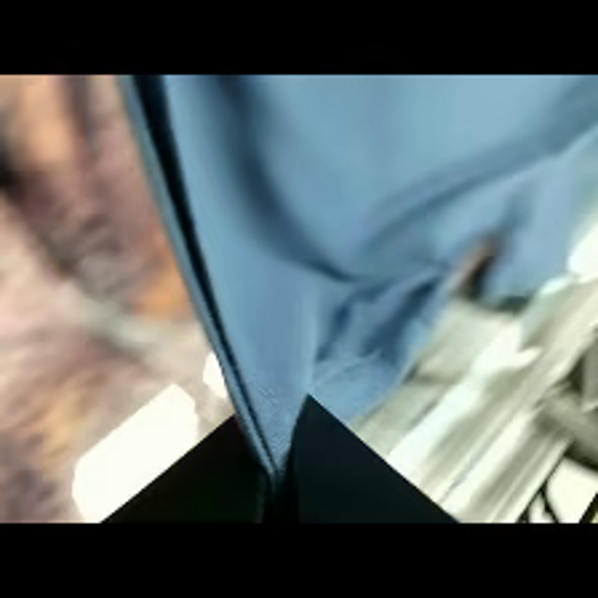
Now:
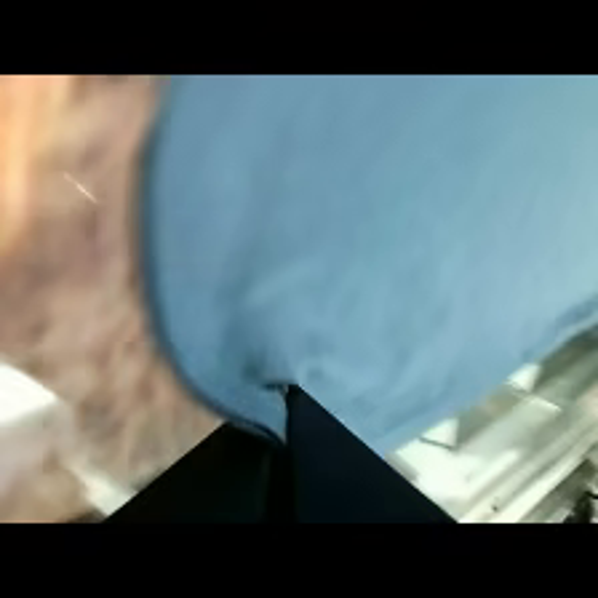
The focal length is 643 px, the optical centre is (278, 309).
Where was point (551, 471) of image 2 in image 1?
[502, 437]
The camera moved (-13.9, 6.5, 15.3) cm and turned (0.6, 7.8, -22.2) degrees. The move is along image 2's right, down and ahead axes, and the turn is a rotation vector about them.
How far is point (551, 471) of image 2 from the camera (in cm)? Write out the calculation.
Same point in image 1: (502, 437)
Lens distortion: small
With the camera's turn undone = (502, 437) rotated by (-0.6, -7.8, 22.2) degrees = (347, 496)
Disparity in x = 347 - 551 = -204 px
Pixels from centre = 347 - 278 = 69 px
Depth = (focal length * move right - pixels from centre * move ahead) / disparity = (643 * (-13.9) - 69 * 15.3) / (-204) = (-8937.7 - 1055.7) / (-204) = -9993.4 / (-204) = 49.0 cm
